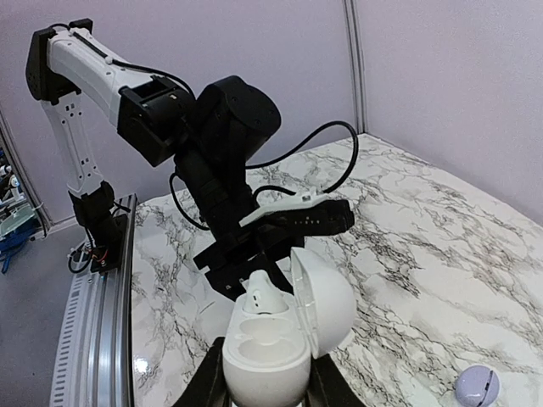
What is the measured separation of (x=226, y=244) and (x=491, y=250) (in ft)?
1.367

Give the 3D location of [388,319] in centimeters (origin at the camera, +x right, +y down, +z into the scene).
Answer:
(15.6, 14.8, 32.5)

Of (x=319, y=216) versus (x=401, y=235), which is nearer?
(x=319, y=216)

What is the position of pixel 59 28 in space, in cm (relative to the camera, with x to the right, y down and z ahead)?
(-28.0, -23.7, 28.4)

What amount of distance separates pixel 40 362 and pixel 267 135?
483 mm

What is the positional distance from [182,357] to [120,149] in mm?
579

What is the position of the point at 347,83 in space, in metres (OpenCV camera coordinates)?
(0.259, -0.366, 0.835)

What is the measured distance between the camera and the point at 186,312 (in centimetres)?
39.2

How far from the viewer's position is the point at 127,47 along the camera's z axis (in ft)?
1.935

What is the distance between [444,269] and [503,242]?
14.0 centimetres

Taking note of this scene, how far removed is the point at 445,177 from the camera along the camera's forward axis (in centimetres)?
56.8

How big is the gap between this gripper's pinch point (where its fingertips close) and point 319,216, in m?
0.142

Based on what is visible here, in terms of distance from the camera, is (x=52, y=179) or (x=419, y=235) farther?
(x=52, y=179)

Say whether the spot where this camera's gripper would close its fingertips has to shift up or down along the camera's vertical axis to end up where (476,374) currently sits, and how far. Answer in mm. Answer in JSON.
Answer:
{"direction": "down", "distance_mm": 128}

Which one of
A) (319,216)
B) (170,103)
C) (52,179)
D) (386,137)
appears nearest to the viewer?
(319,216)

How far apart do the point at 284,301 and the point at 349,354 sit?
26.7cm

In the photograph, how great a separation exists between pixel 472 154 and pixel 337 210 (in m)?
0.519

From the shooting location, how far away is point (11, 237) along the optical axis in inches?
24.87

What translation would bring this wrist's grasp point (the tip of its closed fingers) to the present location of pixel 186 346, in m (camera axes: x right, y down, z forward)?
(-0.102, 0.137, 0.246)

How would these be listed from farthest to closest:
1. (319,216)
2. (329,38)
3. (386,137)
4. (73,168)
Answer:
(386,137)
(329,38)
(73,168)
(319,216)

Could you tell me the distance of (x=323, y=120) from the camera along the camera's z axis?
2.831 ft

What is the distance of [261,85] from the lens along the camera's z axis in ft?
2.468

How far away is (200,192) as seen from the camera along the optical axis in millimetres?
281

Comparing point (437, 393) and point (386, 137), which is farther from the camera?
point (386, 137)

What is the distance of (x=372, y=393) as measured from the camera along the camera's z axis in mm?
247

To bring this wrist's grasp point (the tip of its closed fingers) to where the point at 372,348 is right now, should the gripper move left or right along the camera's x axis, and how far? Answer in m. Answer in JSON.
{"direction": "right", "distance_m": 0.125}

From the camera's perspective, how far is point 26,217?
0.710m
